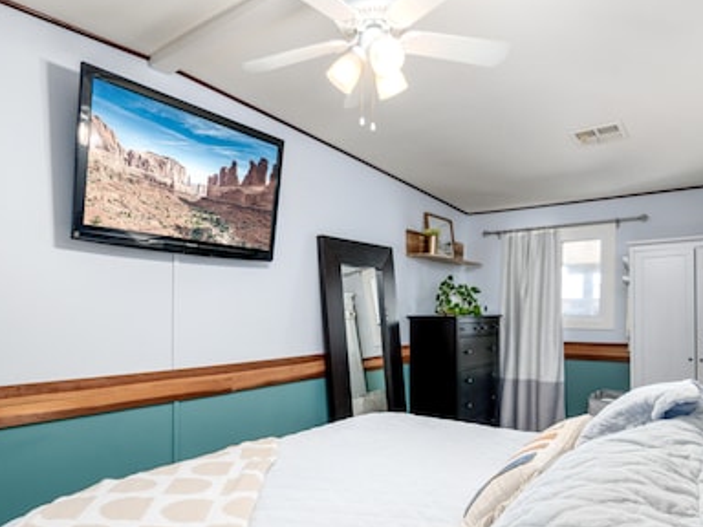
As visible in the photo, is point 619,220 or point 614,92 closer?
point 614,92

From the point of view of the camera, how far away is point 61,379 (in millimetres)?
1898

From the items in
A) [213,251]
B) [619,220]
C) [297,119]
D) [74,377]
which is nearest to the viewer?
[74,377]

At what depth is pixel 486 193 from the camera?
15.1 feet

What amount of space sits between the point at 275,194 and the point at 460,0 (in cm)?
134

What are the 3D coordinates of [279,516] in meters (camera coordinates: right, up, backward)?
(-0.19, -0.67, -1.23)

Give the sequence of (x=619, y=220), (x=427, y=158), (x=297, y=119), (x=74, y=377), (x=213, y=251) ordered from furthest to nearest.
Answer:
1. (x=619, y=220)
2. (x=427, y=158)
3. (x=297, y=119)
4. (x=213, y=251)
5. (x=74, y=377)

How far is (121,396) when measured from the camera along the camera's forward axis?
2055mm

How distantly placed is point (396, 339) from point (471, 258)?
1.94 metres

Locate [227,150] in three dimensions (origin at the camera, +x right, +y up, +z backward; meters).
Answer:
(-0.64, 0.56, -2.54)

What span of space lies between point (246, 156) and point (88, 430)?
1533 mm

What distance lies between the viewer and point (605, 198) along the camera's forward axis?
477 centimetres

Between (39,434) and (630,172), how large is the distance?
13.9 feet

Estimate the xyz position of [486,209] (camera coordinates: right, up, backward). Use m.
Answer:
(1.38, 0.53, -5.25)

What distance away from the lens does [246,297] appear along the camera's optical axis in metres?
2.73

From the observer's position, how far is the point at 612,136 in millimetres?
3222

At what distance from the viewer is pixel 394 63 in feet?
5.60

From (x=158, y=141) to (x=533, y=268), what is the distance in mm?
3718

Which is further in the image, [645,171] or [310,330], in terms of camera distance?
[645,171]

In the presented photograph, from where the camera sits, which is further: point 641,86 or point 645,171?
point 645,171

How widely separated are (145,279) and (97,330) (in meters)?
0.32

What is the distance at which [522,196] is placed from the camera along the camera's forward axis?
4.70 meters

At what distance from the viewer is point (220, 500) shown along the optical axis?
127 centimetres
